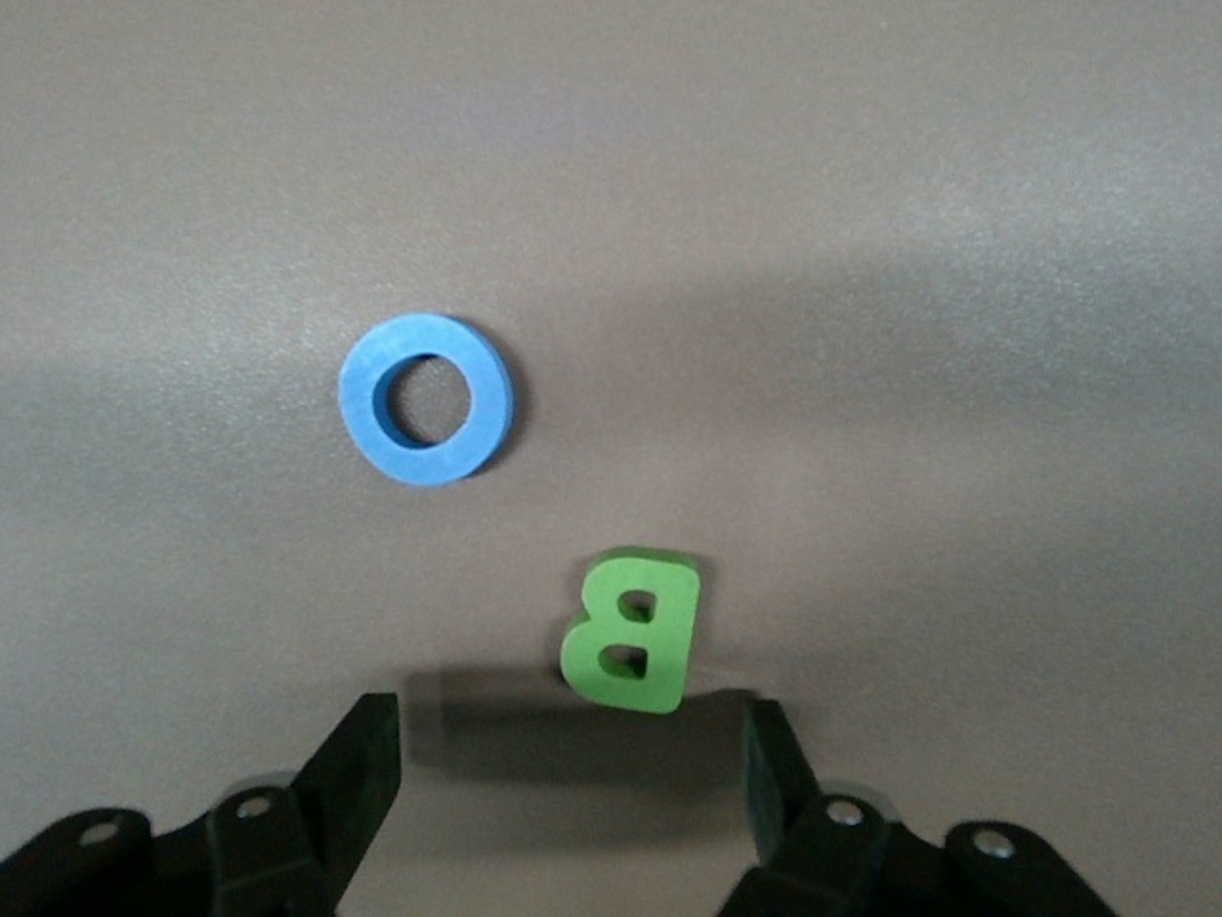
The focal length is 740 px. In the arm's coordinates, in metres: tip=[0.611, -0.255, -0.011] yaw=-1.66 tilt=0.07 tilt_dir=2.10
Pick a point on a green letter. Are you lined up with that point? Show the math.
Green letter: pixel (625, 648)
Where the gripper would land: (570, 746)
Error right in the picture ≈ 0.014 m
Error up in the picture ≈ 0.026 m
Picture right, in the arm's axes = (cos(yaw), sin(yaw)) = (cos(-1.66), sin(-1.66)) = (-0.089, -0.996)
Picture up, in the arm's axes = (-sin(yaw), cos(yaw)) = (0.996, -0.089)
Move = error right × picture right + error up × picture up = 0.014 × (-0.089, -0.996) + 0.026 × (0.996, -0.089) = (0.025, -0.016) m
New position = tip + move = (0.611, -0.255) + (0.025, -0.016) = (0.636, -0.271) m
Distance to move = √(0.025² + (-0.016)²) = 0.030 m
Lined up (within 0.02 m)? 0.030 ≥ 0.02, so no
